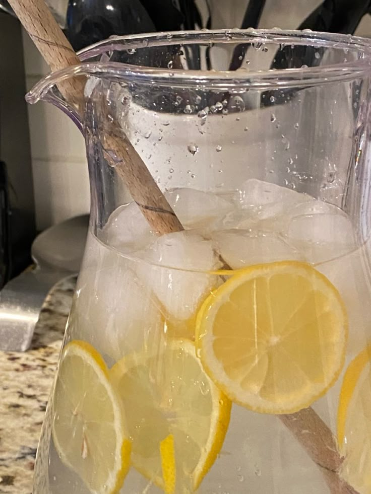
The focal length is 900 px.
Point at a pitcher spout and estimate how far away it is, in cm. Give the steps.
Pixel: (63, 92)
Edge pixels: (38, 82), (83, 100)
Size in pixels = √((83 - 38)² + (100 - 82)²) = 48 px
True size ≈ 1.9 cm
Depth = focal length × true size / size in pixels = 900 × 1.9 / 48 = 35.6 cm
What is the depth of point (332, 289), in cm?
34.2
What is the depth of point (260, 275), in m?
0.336
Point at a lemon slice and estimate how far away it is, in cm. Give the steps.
Pixel: (273, 336)
Edge pixels: (225, 392), (324, 277)
Size in pixels = √((324 - 225)² + (392 - 277)²) = 152 px
True size ≈ 5.7 cm
Depth = focal length × true size / size in pixels = 900 × 5.7 / 152 = 33.8 cm
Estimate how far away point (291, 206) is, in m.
0.373
